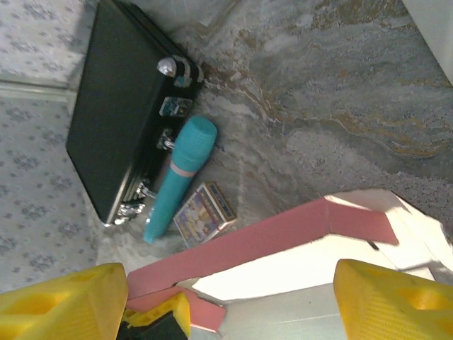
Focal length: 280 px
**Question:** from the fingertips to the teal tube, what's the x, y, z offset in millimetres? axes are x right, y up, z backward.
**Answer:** (-60, 26, -260)

